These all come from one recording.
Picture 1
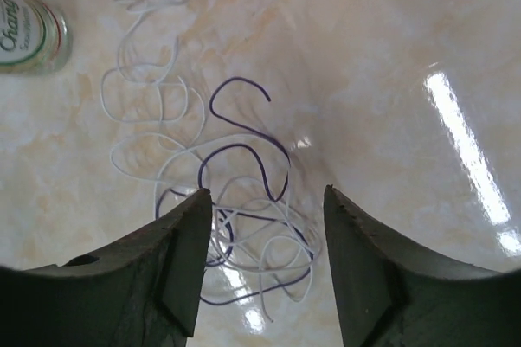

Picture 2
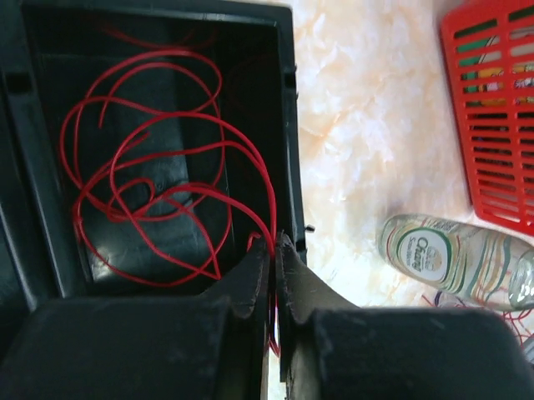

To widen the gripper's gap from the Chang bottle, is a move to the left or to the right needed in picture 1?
right
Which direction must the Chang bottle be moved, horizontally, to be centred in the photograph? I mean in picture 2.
left
